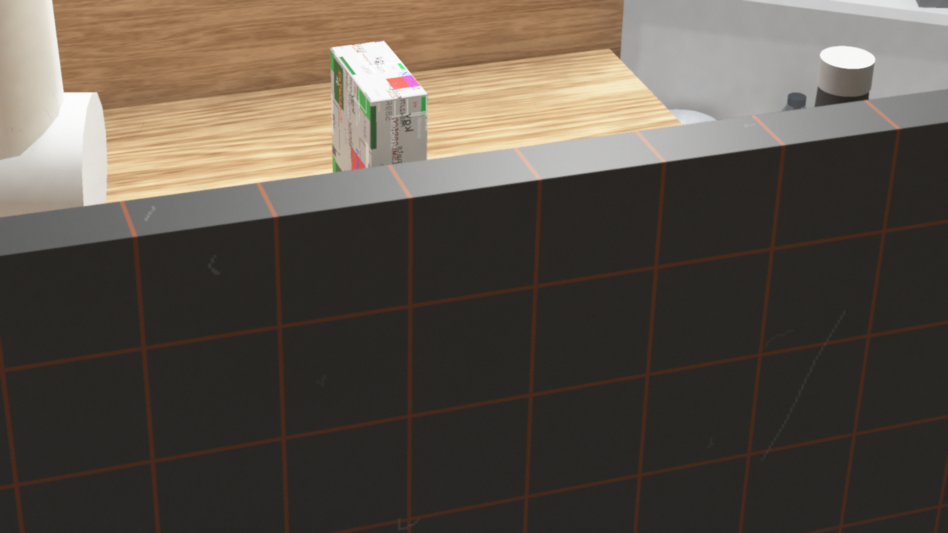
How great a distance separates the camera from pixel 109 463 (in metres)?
0.526

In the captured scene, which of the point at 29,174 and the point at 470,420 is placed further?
the point at 29,174

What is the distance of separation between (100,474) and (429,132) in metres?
1.144

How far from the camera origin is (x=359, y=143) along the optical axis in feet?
4.425

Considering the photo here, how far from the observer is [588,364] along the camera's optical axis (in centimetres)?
56.3

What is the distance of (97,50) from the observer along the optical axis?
165.2cm

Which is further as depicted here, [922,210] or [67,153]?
[67,153]

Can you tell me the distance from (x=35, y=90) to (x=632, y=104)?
2.255ft

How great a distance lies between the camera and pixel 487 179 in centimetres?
52.5

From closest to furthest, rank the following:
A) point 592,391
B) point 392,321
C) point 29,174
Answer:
1. point 392,321
2. point 592,391
3. point 29,174

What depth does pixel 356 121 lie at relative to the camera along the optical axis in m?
1.347

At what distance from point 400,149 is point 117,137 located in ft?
1.297

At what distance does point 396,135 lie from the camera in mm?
1325

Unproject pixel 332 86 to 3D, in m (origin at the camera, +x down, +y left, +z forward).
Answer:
(-0.130, 0.101, 1.391)

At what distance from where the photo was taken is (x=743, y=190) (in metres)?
0.550

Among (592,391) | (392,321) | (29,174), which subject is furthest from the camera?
(29,174)

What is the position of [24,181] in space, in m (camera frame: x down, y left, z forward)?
(-0.051, 0.273, 1.175)

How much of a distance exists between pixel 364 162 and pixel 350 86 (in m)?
0.053

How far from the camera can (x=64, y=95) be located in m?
1.203

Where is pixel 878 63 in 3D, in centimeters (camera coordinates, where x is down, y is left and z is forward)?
(-32.9, -65.5, 313.8)

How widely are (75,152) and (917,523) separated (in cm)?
67.8

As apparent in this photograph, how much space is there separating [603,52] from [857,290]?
4.076 ft
